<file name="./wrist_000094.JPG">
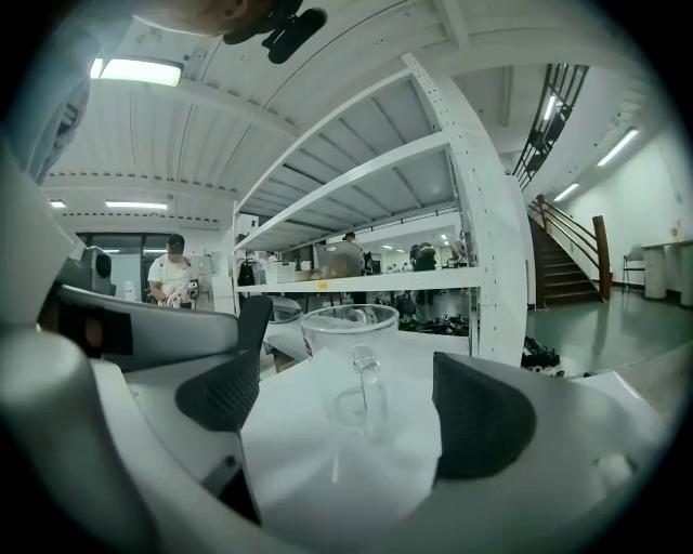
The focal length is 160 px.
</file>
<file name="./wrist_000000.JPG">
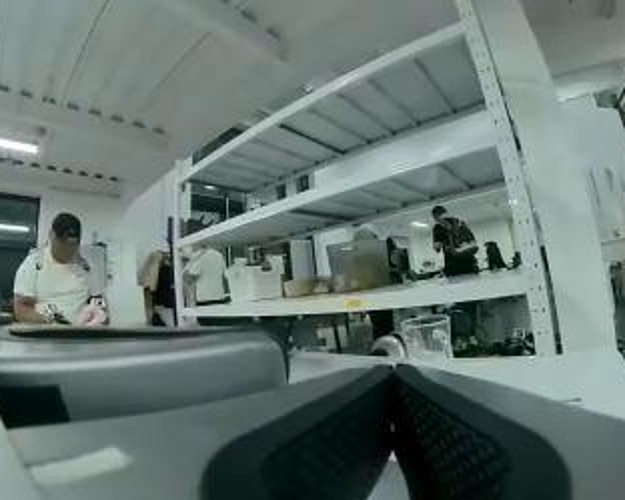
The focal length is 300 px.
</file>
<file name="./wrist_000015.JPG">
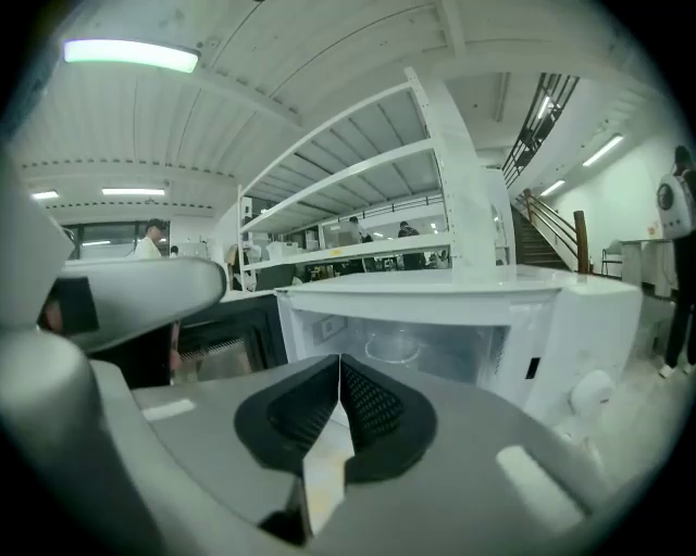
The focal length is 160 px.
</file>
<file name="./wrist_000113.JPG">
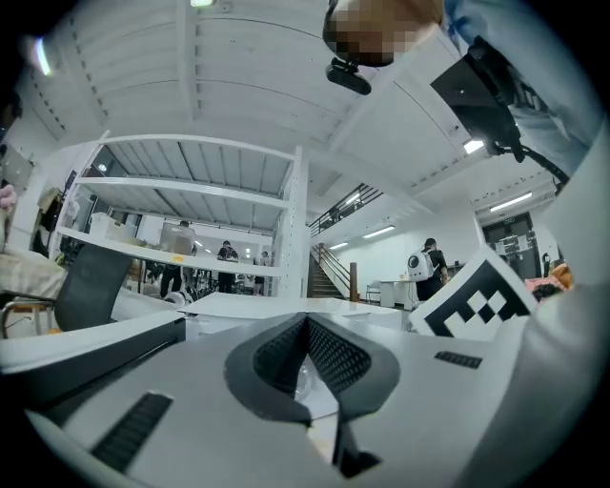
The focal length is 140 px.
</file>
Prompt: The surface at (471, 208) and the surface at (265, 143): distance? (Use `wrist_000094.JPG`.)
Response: 2.503 m

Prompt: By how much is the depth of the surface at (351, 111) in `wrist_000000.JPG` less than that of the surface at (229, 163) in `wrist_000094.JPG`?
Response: 0.623 m

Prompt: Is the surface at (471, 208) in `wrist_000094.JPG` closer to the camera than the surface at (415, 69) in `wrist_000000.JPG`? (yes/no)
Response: Yes

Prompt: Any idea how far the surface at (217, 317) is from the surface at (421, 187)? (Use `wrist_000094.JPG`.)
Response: 0.895 m

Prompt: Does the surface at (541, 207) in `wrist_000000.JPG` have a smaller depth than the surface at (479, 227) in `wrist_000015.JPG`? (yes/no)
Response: No

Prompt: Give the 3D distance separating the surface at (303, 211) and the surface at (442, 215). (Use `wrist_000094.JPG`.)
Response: 5.484 m

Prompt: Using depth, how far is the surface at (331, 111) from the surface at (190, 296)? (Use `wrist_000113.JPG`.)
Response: 2.631 m

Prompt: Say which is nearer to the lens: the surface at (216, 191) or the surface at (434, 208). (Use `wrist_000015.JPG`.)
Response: The surface at (216, 191)

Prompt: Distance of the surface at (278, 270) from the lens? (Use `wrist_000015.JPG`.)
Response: 0.942 m

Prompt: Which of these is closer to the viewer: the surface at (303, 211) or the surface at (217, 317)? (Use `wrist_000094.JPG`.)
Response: The surface at (217, 317)

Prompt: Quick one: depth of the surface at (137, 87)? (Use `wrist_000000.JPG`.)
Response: 2.492 m

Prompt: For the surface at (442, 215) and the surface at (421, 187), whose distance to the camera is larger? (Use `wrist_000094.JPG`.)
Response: The surface at (442, 215)

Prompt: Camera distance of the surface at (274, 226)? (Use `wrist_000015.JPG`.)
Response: 1.678 m

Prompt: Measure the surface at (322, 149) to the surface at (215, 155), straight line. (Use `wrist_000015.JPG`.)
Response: 2.293 m

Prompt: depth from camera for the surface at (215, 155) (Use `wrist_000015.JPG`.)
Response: 1.891 m

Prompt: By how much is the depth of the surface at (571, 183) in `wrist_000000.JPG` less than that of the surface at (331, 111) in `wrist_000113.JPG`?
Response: 0.542 m

